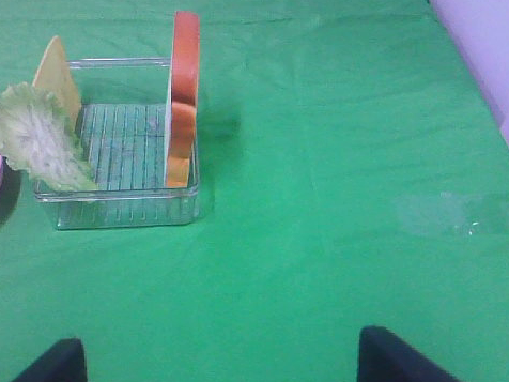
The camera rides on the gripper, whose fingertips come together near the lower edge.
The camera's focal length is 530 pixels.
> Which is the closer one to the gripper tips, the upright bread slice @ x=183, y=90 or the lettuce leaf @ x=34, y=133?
The upright bread slice.
